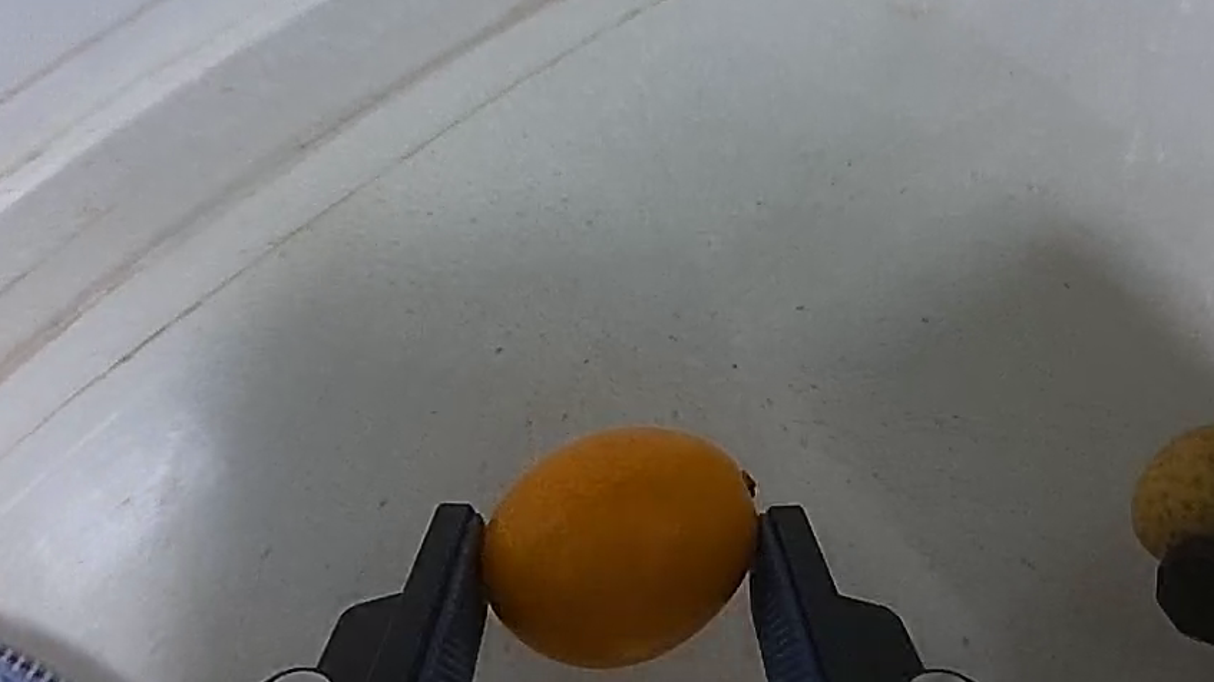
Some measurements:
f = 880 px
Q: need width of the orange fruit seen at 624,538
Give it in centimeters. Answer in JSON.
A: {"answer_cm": 3}
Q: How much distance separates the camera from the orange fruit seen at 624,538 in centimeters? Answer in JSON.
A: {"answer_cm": 10}
